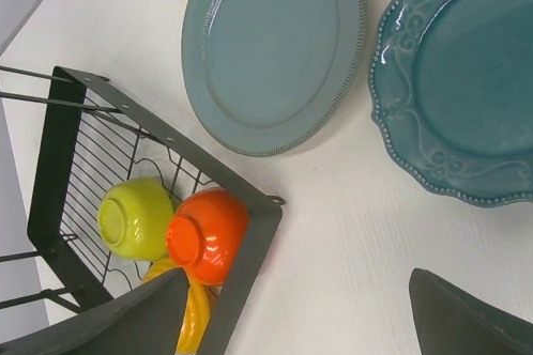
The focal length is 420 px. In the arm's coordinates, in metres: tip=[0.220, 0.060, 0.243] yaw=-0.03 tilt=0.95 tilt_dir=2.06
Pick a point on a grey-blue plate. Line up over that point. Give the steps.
Grey-blue plate: at (272, 43)
Spot straight below the gripper: (461, 227)
Offset right in the image ≈ -0.174 m
Offset up in the image ≈ 0.172 m
Image right, in the arm's axes = (cos(yaw), sin(yaw)) = (cos(-0.03), sin(-0.03)) = (1.000, -0.030)
Image up, in the arm's axes = (-sin(yaw), cos(yaw)) = (0.030, 1.000)
Move = offset right × image right + offset up × image up = -0.174 × (1.000, -0.030) + 0.172 × (0.030, 1.000) = (-0.169, 0.177) m
Goal = tip + move = (0.220, 0.060) + (-0.169, 0.177) = (0.051, 0.237) m
Length of the move = √((-0.169)² + 0.177²) = 0.245 m
Lined up to begin with (within 0.02 m)? 0.245 ≥ 0.02, so no
